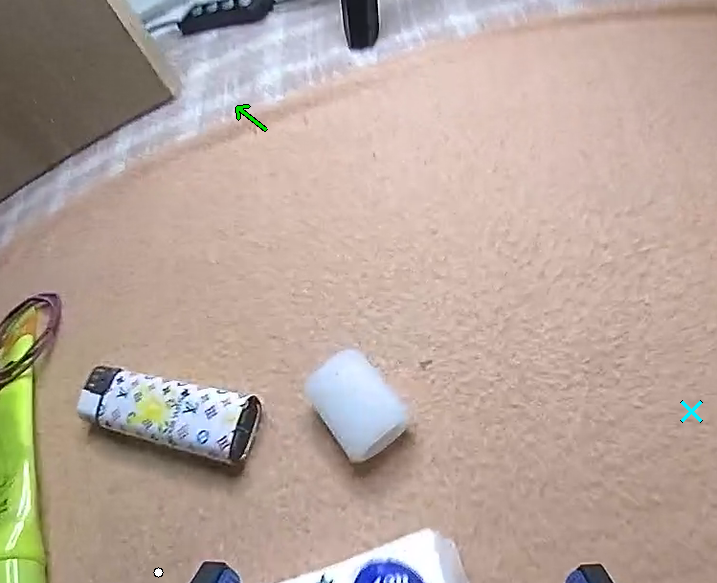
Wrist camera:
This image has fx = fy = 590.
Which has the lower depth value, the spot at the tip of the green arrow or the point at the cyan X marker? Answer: point at the cyan X marker
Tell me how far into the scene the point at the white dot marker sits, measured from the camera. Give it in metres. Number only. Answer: 0.176
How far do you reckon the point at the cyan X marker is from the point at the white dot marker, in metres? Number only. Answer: 0.176
